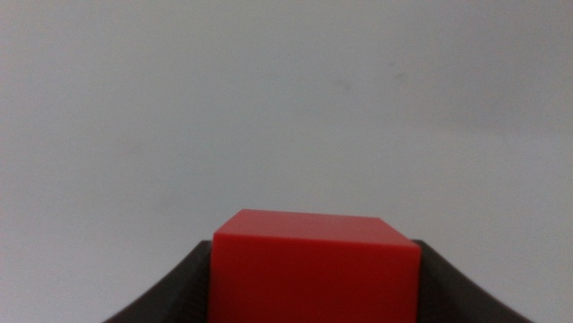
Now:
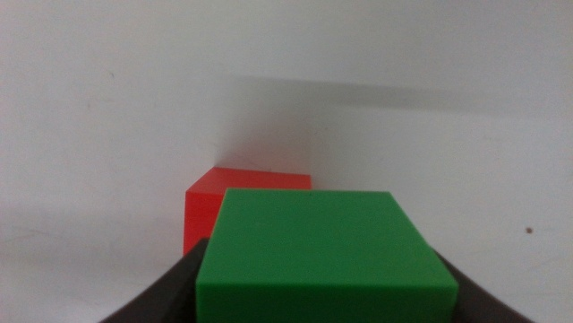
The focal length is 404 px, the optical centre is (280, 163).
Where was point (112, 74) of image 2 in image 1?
out of view
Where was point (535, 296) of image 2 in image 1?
out of view
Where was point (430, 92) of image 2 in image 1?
out of view
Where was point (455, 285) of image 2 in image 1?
on the gripper
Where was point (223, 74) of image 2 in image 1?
out of view
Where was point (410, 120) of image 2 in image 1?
out of view
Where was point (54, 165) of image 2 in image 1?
out of view
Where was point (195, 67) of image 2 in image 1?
out of view
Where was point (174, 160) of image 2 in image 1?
out of view
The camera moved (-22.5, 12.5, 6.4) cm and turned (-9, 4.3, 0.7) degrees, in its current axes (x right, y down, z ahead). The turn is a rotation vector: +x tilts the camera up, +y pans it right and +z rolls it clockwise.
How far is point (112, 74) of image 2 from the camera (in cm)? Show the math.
Match in image 1: out of view, so can't triangulate
Estimated depth ~ 19.7 cm
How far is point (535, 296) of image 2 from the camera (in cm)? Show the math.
Match in image 1: out of view, so can't triangulate
Estimated depth ~ 20.5 cm
